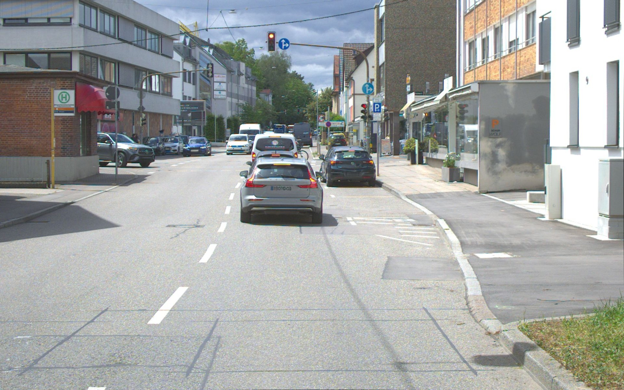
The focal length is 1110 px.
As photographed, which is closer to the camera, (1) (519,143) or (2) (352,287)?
(2) (352,287)

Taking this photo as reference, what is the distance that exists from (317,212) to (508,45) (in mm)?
24616

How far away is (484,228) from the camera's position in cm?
2294

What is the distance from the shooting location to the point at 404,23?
71.6 m

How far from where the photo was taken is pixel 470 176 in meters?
39.9

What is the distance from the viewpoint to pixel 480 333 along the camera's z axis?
32.6ft

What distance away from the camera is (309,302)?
1231cm

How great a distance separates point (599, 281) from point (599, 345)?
565cm

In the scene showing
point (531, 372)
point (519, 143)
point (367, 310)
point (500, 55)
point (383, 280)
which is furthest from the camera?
point (500, 55)

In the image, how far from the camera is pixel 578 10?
78.6 feet

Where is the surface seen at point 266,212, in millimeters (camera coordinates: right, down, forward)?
(-955, 455, 24221)

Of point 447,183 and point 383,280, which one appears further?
point 447,183

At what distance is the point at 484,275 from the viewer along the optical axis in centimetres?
1490

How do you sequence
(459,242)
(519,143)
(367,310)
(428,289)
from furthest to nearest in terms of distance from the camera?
(519,143)
(459,242)
(428,289)
(367,310)

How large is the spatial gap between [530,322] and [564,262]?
6.55 meters

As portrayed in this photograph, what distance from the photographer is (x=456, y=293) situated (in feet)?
43.3

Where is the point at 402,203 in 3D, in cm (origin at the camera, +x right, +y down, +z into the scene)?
(273, 36, 3274)

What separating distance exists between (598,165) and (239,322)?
13.4 metres

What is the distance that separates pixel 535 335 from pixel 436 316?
6.22ft

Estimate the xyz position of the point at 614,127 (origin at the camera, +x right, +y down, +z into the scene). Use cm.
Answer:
(575, -119, 2104)

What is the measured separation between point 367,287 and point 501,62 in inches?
1377

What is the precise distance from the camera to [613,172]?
19.4 metres

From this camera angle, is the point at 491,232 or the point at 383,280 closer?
the point at 383,280
